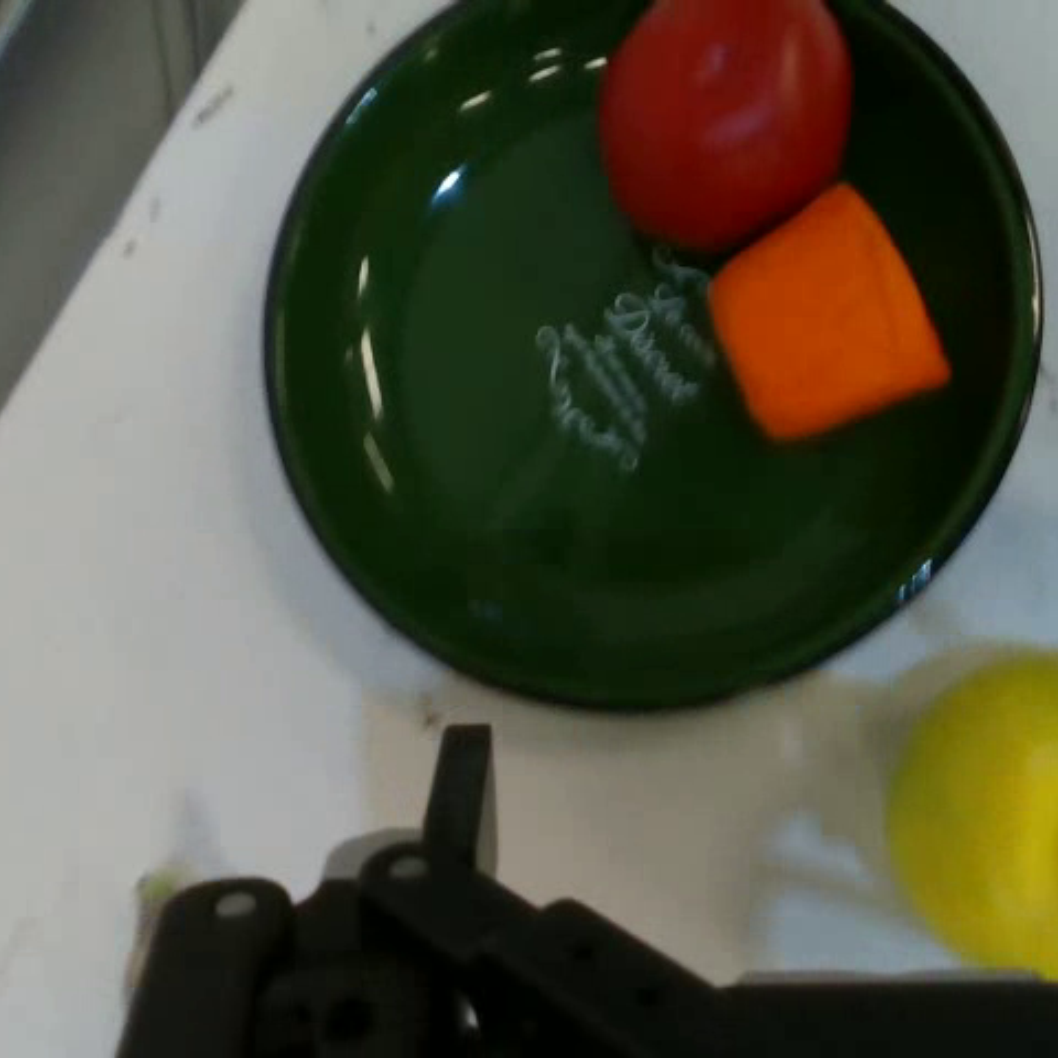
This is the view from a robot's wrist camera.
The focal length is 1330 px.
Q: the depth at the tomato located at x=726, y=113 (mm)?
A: 347mm
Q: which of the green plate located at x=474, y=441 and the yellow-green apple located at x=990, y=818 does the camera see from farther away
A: the green plate
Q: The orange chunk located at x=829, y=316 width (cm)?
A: 5.1cm
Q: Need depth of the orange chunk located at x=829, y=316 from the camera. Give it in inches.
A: 13.7in
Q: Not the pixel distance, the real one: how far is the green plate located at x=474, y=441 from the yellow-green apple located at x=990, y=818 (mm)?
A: 192mm
